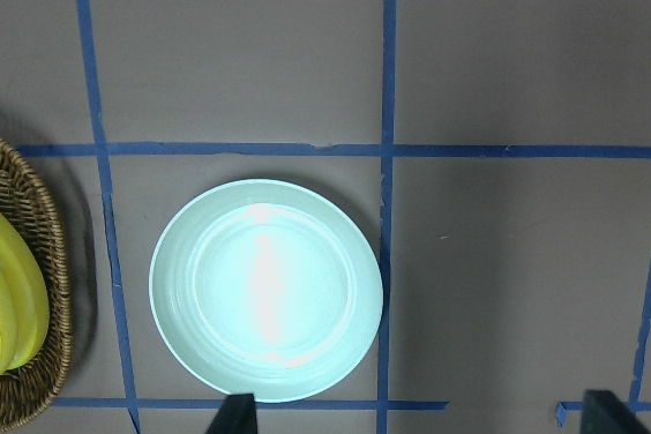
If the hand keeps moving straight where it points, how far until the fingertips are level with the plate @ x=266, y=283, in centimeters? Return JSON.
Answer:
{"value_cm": 31.1}
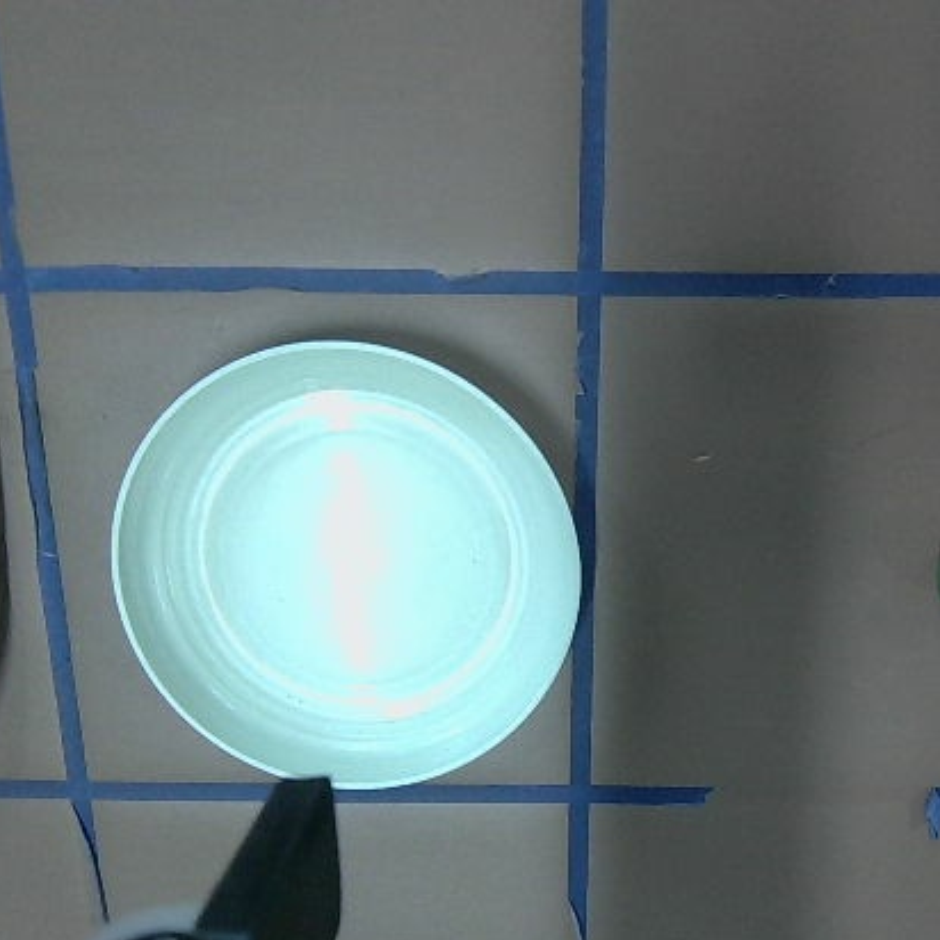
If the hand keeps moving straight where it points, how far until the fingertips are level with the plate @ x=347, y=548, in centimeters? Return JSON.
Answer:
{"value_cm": 30.5}
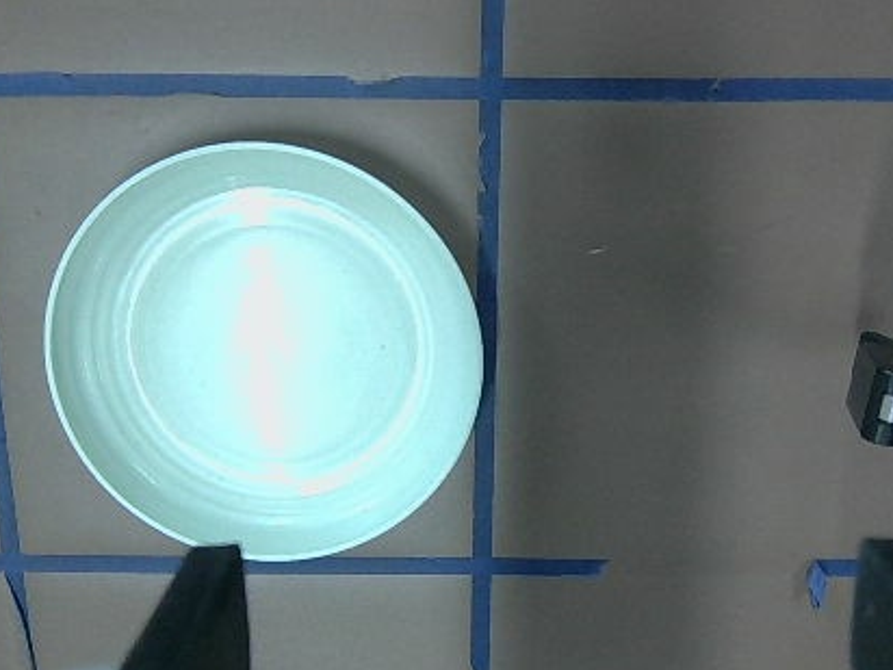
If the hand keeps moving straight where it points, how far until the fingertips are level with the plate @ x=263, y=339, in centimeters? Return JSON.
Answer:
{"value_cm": 31.2}
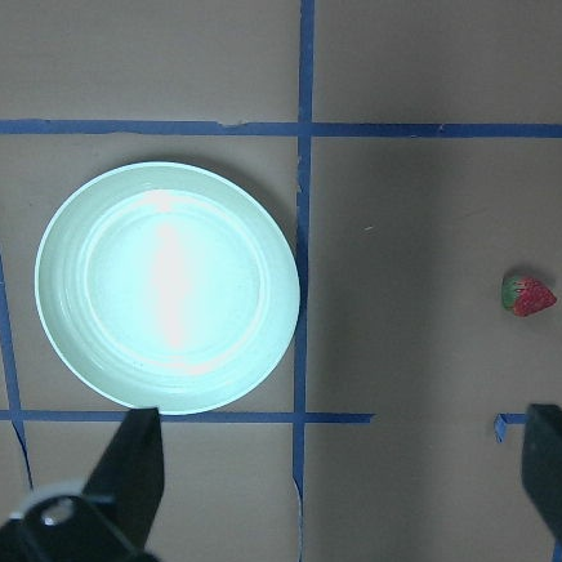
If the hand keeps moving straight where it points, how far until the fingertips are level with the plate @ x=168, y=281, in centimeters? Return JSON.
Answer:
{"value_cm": 30.5}
